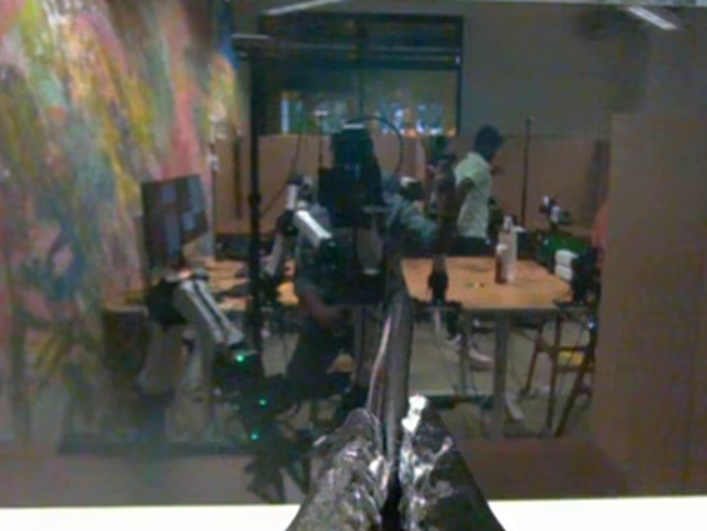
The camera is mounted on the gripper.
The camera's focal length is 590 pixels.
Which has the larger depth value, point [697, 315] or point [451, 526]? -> Looks like point [697, 315].
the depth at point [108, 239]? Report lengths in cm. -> Roughly 57.2 cm.
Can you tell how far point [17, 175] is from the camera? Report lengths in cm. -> Close to 55.9 cm.
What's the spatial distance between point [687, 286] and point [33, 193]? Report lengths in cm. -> It comes to 64.7 cm.
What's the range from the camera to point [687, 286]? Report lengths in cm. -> 58.5 cm from the camera.
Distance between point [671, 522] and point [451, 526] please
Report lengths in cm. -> The distance is about 59.5 cm.
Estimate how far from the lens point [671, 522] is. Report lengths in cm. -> Looks like 53.8 cm.
